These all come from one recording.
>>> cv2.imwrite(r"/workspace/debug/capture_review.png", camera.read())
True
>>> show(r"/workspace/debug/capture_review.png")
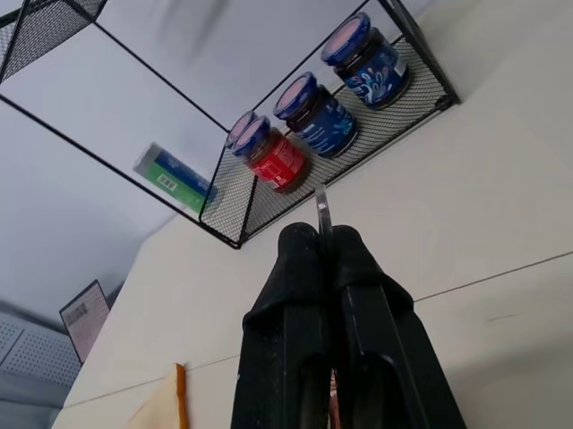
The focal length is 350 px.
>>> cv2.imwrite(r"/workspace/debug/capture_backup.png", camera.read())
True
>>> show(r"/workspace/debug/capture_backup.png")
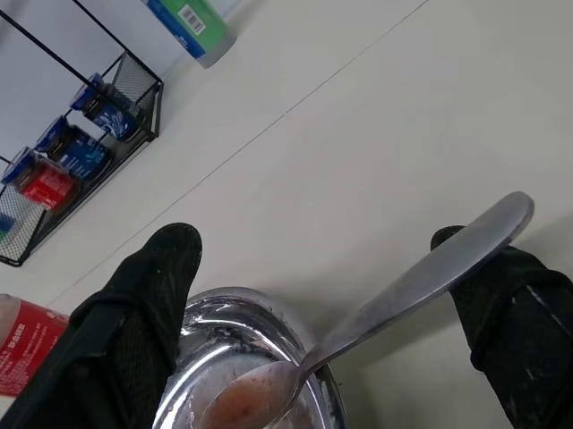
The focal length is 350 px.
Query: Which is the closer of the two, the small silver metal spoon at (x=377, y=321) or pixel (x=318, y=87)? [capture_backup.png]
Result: small silver metal spoon at (x=377, y=321)
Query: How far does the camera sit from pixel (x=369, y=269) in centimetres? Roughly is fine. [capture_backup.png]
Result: 15
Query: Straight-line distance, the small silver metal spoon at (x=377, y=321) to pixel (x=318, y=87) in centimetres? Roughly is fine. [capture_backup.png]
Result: 21
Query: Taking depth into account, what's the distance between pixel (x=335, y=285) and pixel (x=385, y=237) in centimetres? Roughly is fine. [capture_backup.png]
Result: 3
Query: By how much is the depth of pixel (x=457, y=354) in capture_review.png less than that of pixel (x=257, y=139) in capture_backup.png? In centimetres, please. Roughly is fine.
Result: 9
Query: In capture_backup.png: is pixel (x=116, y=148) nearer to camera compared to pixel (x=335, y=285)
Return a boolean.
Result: False
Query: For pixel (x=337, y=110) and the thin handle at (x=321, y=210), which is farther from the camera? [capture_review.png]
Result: pixel (x=337, y=110)
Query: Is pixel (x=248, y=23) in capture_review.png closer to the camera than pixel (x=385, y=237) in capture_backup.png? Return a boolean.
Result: False
